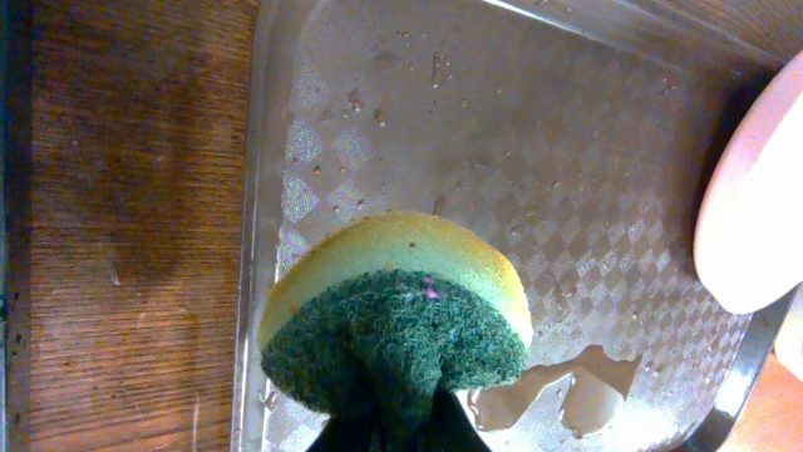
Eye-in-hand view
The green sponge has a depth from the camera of 76 millimetres.
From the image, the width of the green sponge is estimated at 29 millimetres.
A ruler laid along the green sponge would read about 46 millimetres.
